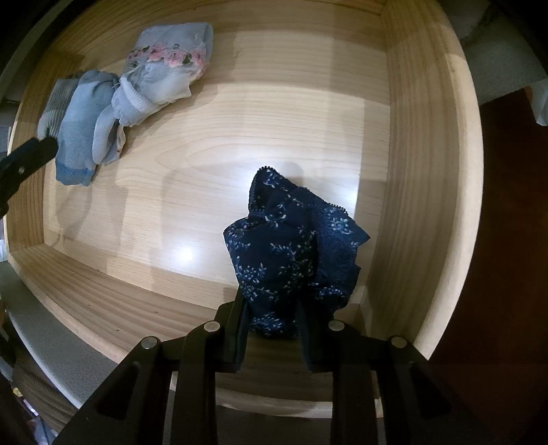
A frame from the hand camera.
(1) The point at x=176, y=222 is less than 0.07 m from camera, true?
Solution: no
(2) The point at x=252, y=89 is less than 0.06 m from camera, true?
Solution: no
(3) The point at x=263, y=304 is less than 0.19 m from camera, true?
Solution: yes
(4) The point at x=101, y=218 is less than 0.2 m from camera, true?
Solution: yes
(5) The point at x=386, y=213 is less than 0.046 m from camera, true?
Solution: no
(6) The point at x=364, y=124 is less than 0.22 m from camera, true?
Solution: yes
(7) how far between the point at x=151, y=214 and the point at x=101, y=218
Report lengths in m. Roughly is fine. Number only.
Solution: 0.06
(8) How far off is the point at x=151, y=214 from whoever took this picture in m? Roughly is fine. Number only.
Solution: 0.12
